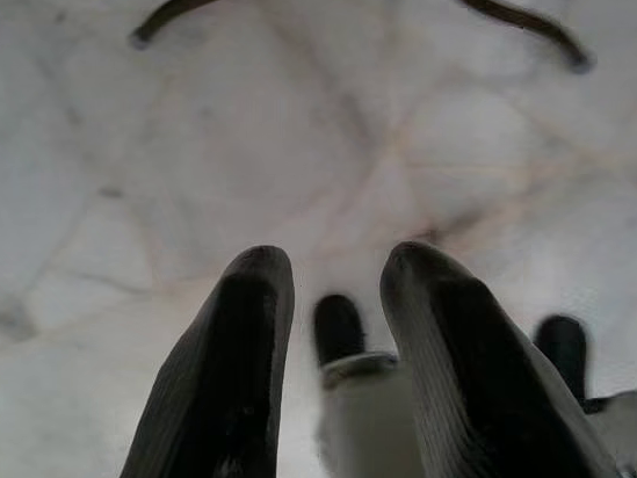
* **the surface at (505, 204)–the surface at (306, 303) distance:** 30.3 cm
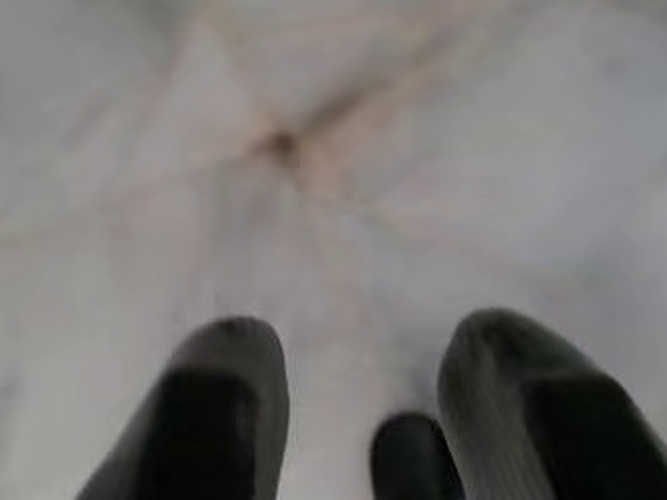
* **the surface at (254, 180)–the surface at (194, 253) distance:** 7.9 cm
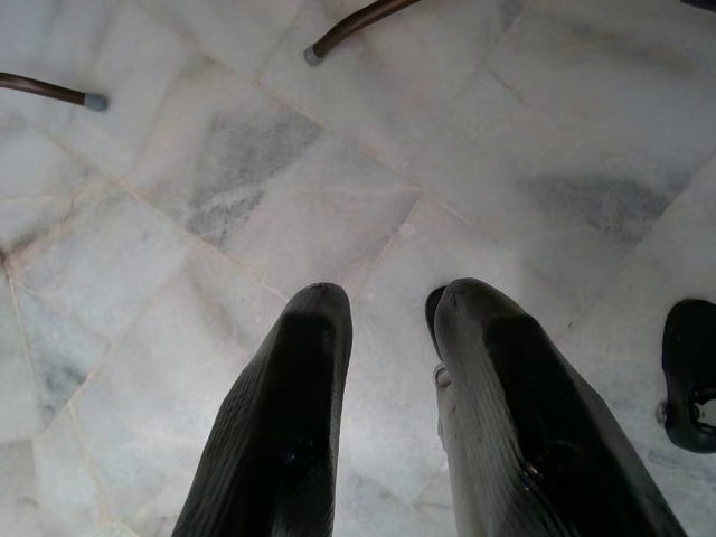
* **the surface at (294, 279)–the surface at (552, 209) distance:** 38.0 cm
